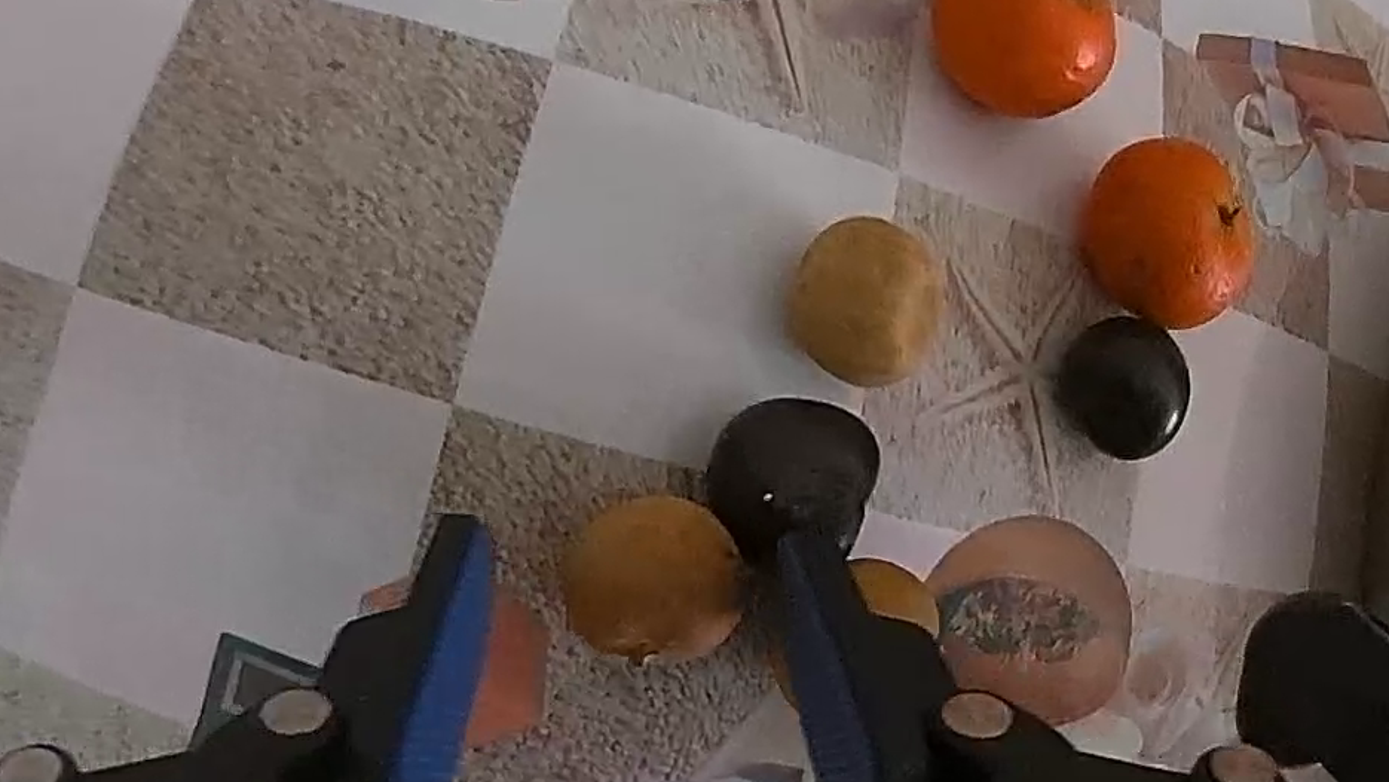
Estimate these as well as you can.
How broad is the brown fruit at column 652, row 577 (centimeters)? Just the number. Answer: 2.6
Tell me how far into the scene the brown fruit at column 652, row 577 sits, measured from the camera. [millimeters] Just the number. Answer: 119
